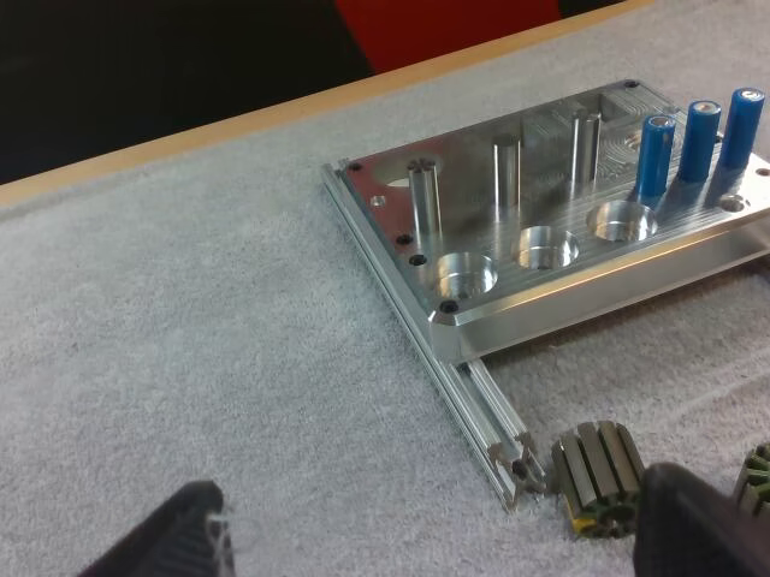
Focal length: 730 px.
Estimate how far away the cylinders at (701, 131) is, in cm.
43.1
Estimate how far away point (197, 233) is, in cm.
57.3
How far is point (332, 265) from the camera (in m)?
0.53
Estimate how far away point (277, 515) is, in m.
0.38
